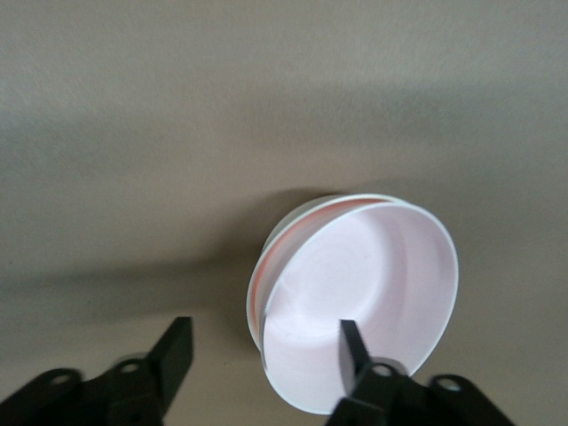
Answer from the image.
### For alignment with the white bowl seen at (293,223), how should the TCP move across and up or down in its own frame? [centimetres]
1.3 centimetres right / 5.9 centimetres up

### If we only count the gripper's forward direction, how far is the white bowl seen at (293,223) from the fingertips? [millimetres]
8 millimetres

